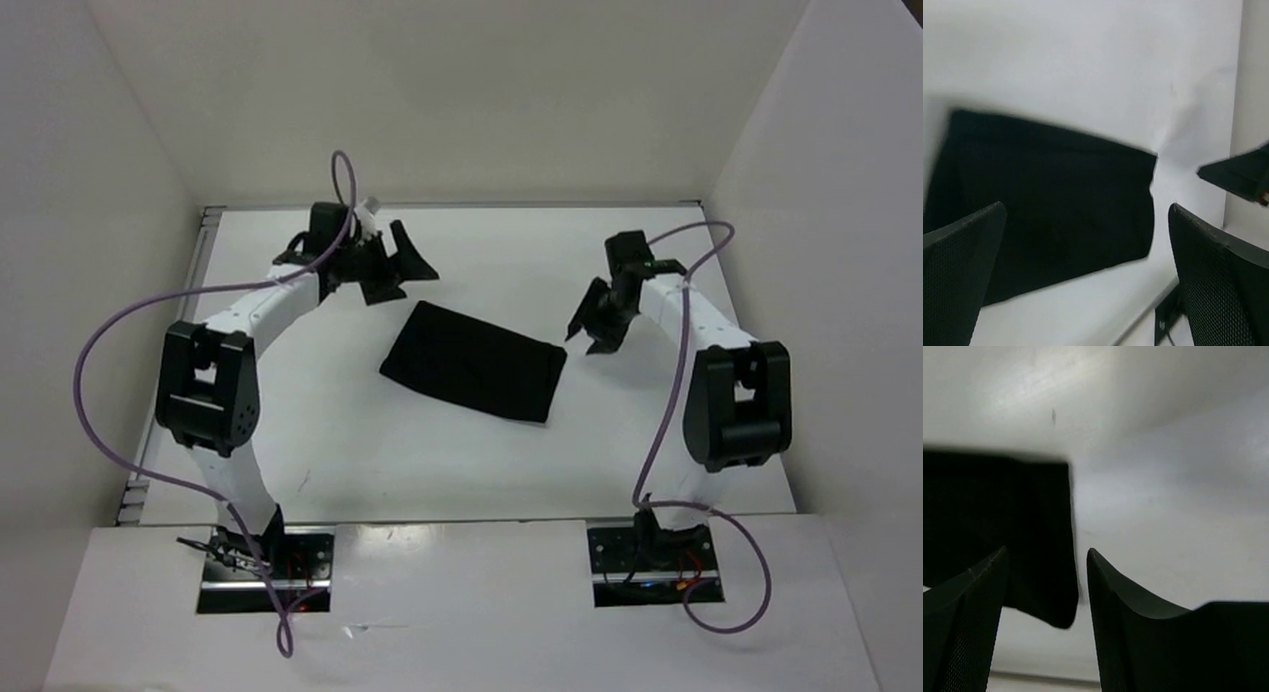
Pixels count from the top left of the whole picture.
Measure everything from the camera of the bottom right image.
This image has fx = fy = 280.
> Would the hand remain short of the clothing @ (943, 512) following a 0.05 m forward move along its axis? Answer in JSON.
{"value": true}
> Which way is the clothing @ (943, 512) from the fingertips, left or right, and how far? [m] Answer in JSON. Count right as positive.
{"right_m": -0.10}
